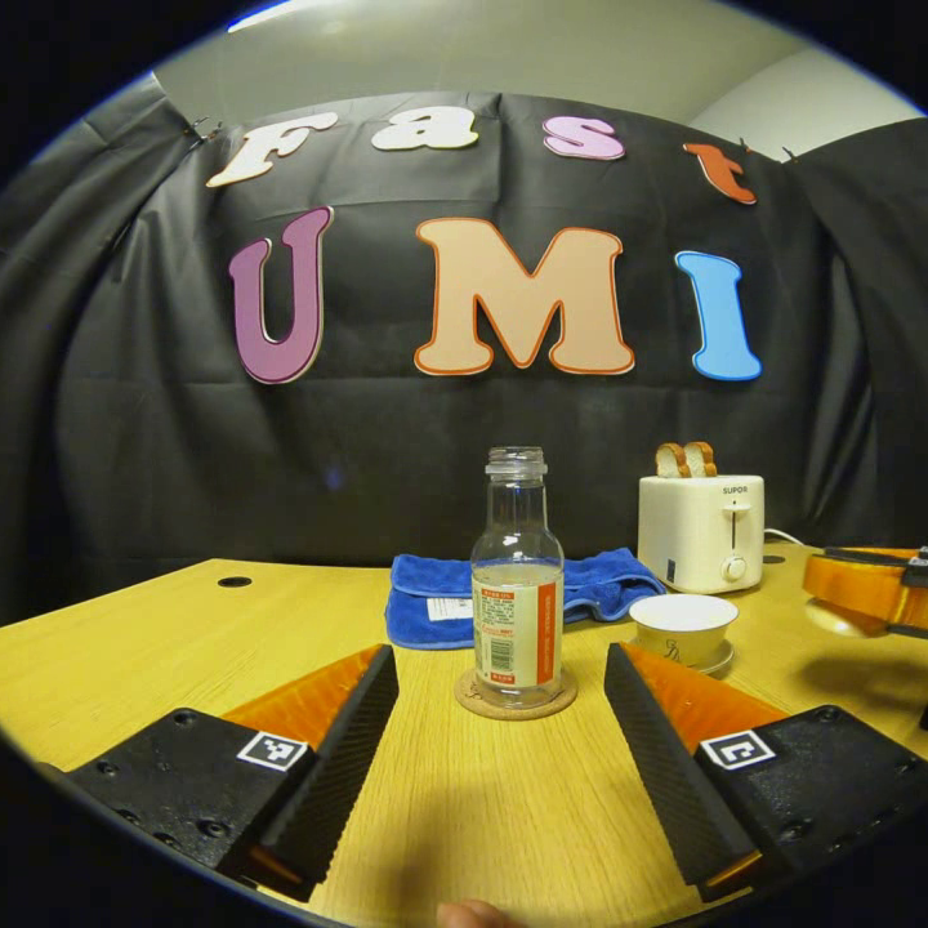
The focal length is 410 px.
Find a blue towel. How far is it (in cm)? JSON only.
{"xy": [609, 578], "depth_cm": 46.2}
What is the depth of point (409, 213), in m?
0.585
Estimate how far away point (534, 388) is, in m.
0.635
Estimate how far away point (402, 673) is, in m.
0.321
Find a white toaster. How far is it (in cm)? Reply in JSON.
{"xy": [700, 549], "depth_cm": 44.8}
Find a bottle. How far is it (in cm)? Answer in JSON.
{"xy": [517, 558], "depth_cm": 25.5}
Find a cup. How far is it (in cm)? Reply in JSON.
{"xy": [683, 620], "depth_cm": 28.2}
